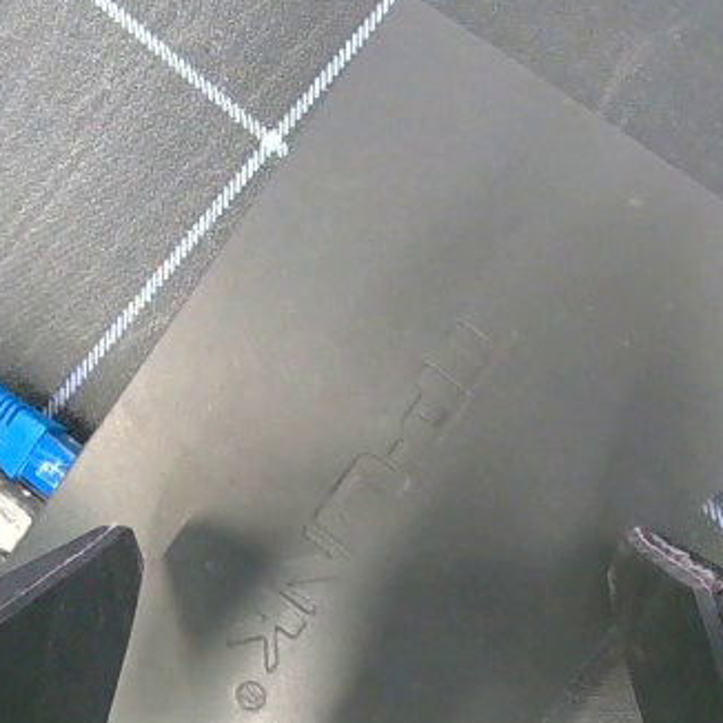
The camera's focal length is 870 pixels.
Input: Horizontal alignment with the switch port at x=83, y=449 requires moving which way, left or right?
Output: left
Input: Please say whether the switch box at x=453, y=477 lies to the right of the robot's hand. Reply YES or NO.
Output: YES
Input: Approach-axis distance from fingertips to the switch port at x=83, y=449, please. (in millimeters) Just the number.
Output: 24
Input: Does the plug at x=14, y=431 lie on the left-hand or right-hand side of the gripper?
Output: left
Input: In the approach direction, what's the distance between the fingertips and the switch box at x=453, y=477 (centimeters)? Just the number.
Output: 1.5
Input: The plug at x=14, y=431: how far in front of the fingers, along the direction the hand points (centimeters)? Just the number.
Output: 3.4
